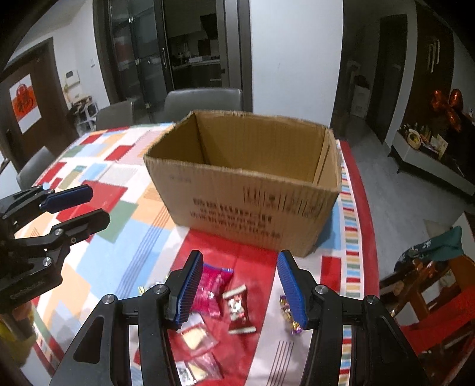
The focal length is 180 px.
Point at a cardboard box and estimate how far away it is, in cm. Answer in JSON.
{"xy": [246, 190], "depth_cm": 18.5}
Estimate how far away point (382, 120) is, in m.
1.87
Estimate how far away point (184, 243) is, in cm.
29.2
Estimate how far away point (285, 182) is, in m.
0.16
